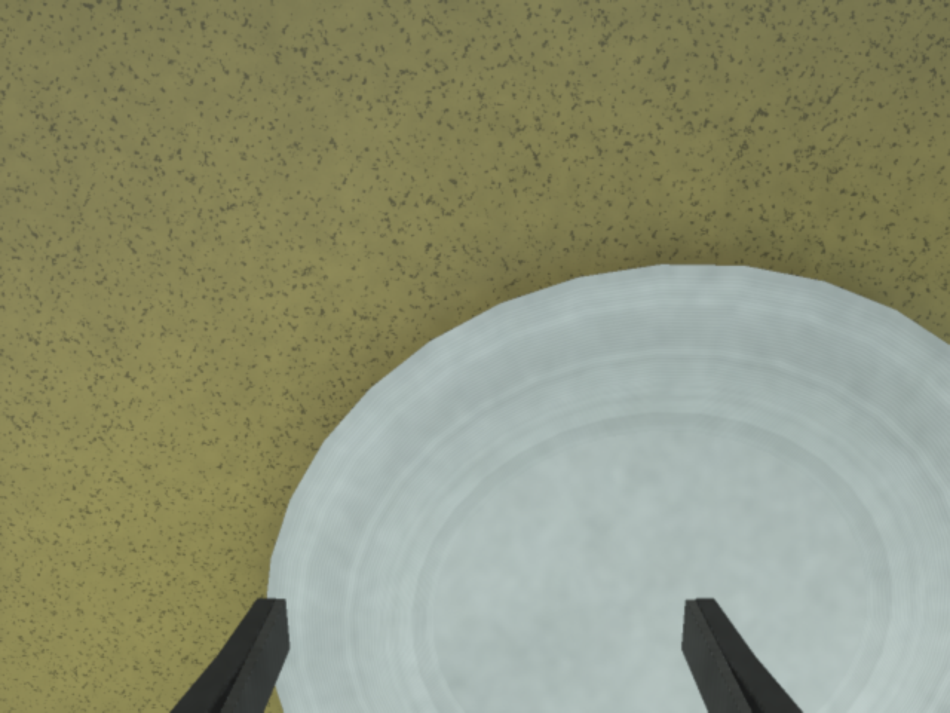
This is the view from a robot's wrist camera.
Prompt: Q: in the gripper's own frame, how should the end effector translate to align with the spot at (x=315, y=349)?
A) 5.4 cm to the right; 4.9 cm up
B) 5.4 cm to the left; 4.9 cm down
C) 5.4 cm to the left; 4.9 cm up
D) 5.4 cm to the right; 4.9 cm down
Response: C

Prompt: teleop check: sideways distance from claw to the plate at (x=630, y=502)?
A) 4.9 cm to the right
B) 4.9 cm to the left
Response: A

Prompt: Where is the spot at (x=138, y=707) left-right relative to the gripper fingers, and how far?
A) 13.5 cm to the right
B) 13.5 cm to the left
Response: B

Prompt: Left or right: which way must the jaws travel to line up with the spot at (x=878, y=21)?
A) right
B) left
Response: A

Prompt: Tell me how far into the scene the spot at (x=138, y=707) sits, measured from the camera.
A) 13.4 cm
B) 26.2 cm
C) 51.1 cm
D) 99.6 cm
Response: B

